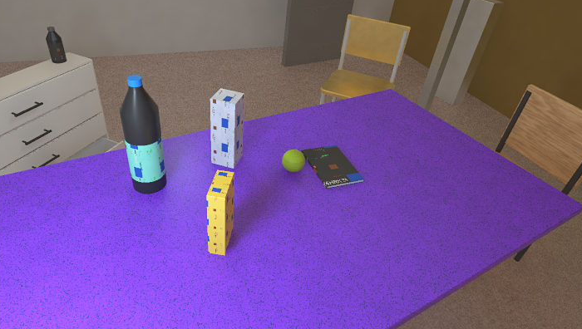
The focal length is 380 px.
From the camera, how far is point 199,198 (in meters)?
0.993

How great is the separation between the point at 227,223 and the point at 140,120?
309 millimetres

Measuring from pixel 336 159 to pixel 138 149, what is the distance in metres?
0.586

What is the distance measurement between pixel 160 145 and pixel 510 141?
183.2 centimetres

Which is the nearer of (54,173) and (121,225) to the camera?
(121,225)

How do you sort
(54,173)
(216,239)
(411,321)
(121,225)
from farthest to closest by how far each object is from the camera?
(411,321) > (54,173) > (121,225) > (216,239)

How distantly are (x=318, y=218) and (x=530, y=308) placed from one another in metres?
1.491

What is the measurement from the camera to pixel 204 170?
3.565ft

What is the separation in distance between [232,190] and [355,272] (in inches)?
13.12

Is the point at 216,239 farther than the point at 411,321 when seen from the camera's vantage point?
No

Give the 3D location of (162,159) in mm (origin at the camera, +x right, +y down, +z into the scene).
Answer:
(-332, -12, 964)

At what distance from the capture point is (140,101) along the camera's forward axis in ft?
2.766

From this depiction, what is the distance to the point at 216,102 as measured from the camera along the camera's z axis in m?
0.989

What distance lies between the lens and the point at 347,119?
4.635ft

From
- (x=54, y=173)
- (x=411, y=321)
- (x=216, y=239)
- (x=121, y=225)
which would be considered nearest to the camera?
(x=216, y=239)

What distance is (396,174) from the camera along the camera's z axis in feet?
3.843

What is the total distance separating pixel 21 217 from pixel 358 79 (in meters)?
2.231

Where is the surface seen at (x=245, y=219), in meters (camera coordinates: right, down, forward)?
(-0.115, 0.139, 0.953)

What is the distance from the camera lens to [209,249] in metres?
0.851

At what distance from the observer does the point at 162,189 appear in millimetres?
1007

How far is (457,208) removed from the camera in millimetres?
1079

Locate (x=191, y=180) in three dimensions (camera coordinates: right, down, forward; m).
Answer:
(-0.277, 0.045, 1.046)
